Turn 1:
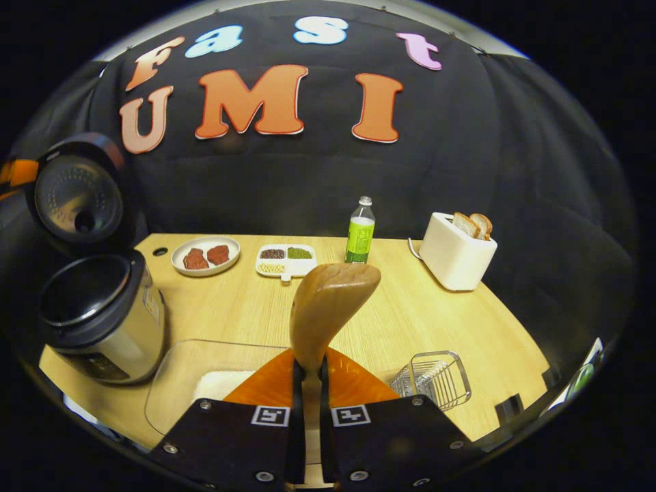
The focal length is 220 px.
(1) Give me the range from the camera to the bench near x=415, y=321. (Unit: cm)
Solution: 39.6 centimetres
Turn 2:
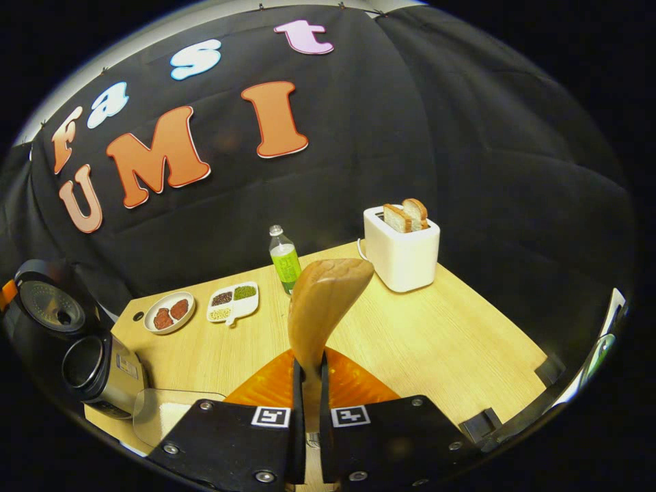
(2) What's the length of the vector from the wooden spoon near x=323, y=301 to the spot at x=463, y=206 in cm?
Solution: 78.9 centimetres
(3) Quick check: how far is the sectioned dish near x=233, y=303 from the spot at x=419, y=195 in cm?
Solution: 78.2 centimetres
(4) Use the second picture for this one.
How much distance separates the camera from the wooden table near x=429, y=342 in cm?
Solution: 33.5 centimetres
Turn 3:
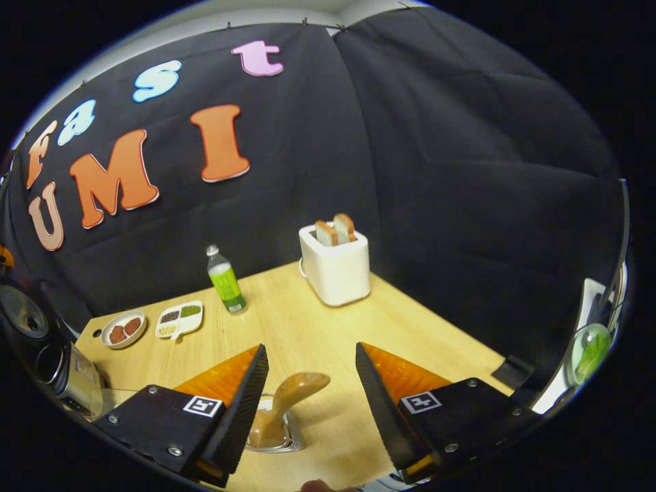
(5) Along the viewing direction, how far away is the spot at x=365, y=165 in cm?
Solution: 83.3 centimetres
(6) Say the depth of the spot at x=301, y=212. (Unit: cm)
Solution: 77.5 centimetres
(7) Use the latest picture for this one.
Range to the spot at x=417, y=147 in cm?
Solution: 61.6 centimetres
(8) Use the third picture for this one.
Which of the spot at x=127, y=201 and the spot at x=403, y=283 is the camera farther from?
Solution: The spot at x=403, y=283
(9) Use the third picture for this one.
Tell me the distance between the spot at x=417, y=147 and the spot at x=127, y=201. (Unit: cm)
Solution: 98.5 centimetres
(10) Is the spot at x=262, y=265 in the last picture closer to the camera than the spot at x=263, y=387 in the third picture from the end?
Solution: Nope
